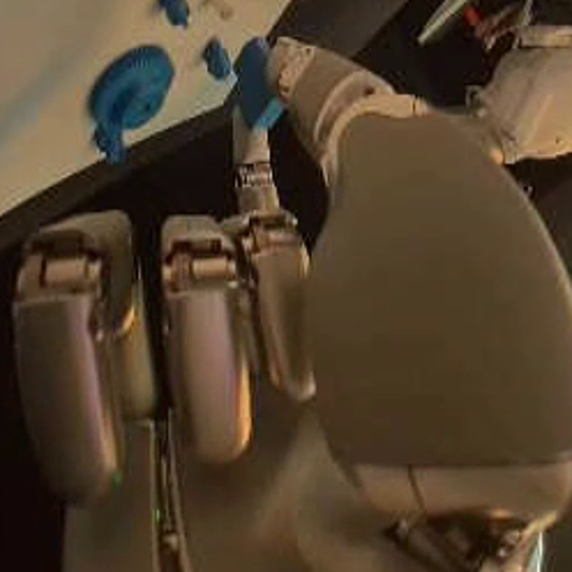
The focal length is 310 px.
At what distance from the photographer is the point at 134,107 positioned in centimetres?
17.3

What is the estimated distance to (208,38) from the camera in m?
0.196

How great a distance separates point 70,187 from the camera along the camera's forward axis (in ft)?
0.823

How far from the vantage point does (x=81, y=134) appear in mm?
183

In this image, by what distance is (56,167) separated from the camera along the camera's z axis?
0.190 metres

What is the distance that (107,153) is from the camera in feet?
0.649

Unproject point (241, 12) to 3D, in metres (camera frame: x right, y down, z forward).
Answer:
(-0.039, -0.162, 0.194)

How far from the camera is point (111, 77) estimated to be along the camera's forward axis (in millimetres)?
150

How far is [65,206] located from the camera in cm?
26.8

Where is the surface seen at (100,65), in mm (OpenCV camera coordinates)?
(-111, -93, 142)

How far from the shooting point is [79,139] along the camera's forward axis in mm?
185
